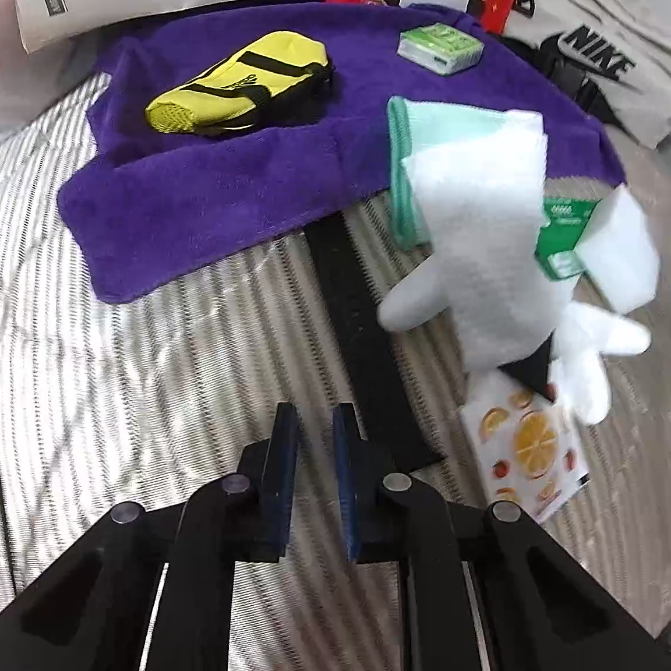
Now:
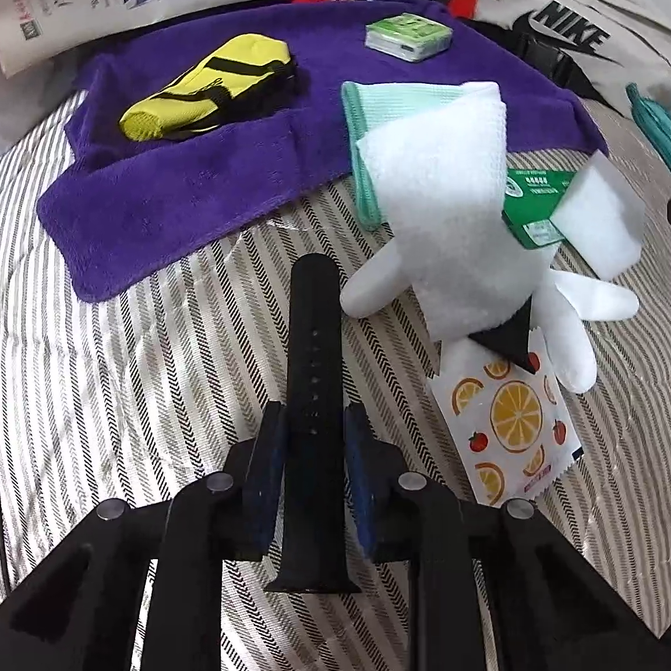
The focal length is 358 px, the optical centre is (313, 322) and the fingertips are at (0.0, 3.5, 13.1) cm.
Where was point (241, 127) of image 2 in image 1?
[282, 132]
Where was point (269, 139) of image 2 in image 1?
[310, 147]
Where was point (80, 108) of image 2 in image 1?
[103, 94]
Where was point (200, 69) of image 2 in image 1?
[232, 63]
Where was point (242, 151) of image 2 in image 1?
[281, 157]
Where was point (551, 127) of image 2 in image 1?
[577, 156]
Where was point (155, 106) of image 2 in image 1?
[186, 98]
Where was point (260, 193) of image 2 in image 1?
[298, 203]
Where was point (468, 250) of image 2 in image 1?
[506, 282]
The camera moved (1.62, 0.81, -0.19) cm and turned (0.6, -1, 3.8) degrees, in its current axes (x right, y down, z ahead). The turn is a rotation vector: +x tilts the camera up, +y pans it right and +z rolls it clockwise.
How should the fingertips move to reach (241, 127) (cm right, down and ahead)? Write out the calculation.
Match in image 1: (282, 132)
Lens distortion: too large to triangulate
Estimated depth ≈ 13.6 cm
Right of the camera ≈ -3.1 cm
Down from the camera ≈ -8.4 cm
Offset = (right, down, depth) − fingertips = (-3.1, -8.4, 13.6) − (0.0, 3.5, 13.1) = (-3.1, -11.9, 0.5) cm
Between the fingers? no
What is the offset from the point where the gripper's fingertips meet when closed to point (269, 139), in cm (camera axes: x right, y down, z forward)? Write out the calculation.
Match in image 1: (310, 147)
Lens distortion: too large to triangulate
Estimated depth ≈ 13.8 cm
Right of the camera ≈ -1.9 cm
Down from the camera ≈ -7.8 cm
Offset = (right, down, depth) − fingertips = (-1.9, -7.8, 13.8) − (0.0, 3.5, 13.1) = (-1.9, -11.3, 0.7) cm
Between the fingers? no
